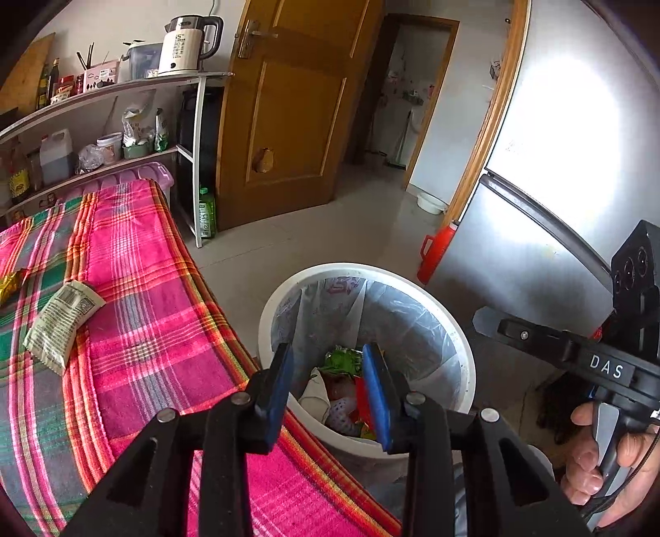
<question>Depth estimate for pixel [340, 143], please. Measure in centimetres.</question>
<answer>132.5 centimetres</answer>
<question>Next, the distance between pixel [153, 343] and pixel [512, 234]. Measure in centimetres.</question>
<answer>65.7 centimetres</answer>
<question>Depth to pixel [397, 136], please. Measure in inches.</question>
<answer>118.9 inches</answer>
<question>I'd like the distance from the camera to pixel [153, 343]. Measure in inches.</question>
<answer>5.7 inches</answer>
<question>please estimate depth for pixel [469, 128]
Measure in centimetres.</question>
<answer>163.4 centimetres</answer>
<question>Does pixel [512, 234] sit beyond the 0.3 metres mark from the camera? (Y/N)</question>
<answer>Y</answer>
